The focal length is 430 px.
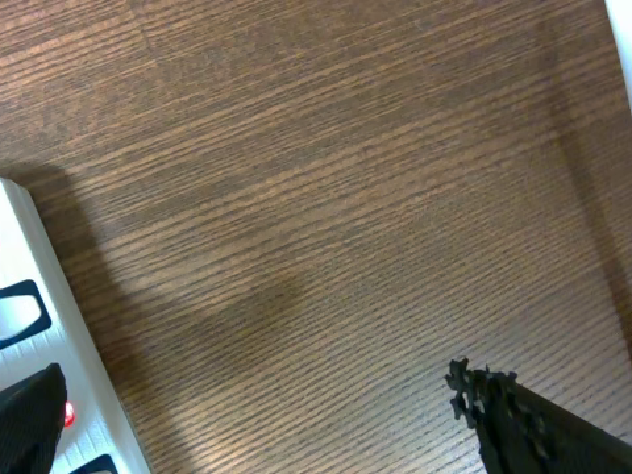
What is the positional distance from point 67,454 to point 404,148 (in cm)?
14.4

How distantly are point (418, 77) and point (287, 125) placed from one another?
0.173 feet

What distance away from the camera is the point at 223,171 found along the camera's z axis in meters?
0.146

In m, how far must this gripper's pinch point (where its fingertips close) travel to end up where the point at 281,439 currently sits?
0.058

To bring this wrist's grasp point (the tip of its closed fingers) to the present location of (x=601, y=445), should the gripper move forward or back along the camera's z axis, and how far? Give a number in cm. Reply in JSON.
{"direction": "back", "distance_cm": 2.7}

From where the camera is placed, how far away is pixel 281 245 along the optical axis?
147 mm

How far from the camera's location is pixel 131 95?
142mm

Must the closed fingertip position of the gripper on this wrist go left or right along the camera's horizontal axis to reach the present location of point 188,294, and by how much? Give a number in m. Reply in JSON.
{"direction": "left", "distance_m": 0.033}

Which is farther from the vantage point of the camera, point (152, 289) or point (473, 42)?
point (473, 42)

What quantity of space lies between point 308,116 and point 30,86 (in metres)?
0.097

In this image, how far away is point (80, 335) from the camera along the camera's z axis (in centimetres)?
12.4

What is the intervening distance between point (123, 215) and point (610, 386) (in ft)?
0.603

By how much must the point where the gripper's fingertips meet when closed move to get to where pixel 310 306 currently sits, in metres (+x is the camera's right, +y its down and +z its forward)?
(0.008, -0.011, 0.053)

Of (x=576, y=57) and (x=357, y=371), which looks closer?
(x=357, y=371)

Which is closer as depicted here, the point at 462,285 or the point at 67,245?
the point at 67,245

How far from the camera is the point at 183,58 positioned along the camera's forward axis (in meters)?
0.147

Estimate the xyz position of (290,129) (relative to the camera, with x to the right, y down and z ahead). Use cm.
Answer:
(-0.9, -3.8, 15.2)

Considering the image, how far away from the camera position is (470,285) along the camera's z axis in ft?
0.521

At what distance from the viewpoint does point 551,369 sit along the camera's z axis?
0.162m

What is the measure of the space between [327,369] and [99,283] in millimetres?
82

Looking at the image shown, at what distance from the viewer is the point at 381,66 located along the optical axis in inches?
6.31

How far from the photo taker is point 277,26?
154 millimetres

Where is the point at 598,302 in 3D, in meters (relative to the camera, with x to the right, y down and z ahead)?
(0.103, 0.024, 0.167)

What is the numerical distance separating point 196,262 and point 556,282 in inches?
5.12

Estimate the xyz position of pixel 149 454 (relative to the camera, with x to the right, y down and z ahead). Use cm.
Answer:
(-5.4, 7.1, 13.3)
